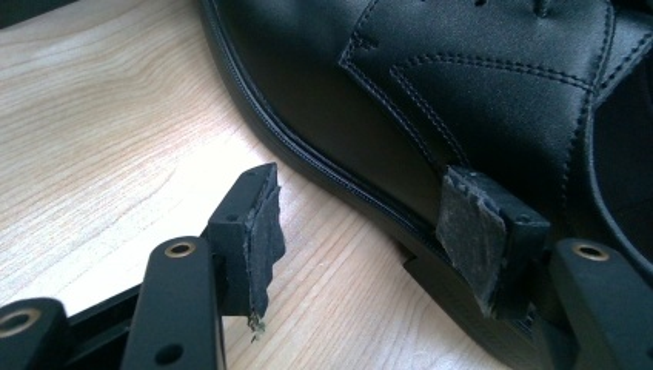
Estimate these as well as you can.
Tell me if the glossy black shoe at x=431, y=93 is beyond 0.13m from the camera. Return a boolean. False
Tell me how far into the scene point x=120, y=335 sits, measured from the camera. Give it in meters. 0.062
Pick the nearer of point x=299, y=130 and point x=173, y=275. point x=173, y=275
